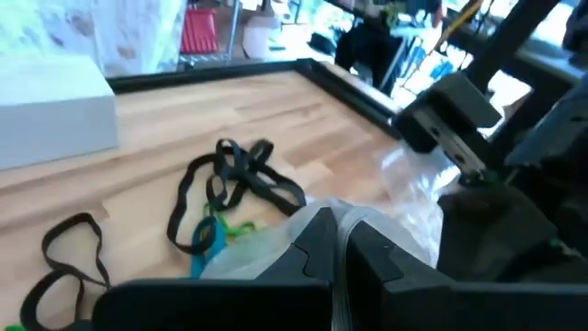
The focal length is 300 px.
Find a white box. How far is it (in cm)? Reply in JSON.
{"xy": [58, 111], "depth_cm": 32.0}
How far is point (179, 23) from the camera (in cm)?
154.9
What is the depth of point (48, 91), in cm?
32.2
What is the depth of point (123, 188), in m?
0.356
